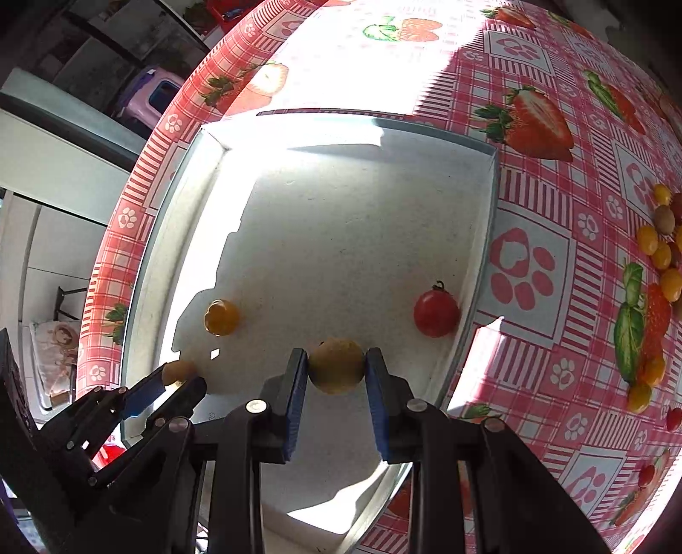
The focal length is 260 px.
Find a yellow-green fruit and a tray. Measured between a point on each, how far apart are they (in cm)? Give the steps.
Yellow-green fruit: pixel (336, 364), depth ~ 10.8 cm
Tray: pixel (482, 238), depth ~ 10.1 cm
Offset across the image ~ 8.4 cm
Depth offset = 10.8 - 10.1 = 0.7 cm
Straight-line distance = sqrt(offset across the image**2 + depth offset**2) = sqrt(8.4**2 + 0.7**2) = 8.4 cm
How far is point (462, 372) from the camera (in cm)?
12.1
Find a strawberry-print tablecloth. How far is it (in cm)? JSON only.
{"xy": [554, 255], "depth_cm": 11.1}
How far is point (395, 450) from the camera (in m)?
0.063
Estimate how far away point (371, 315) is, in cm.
13.6
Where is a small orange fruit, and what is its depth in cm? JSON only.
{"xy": [222, 316], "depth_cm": 14.4}
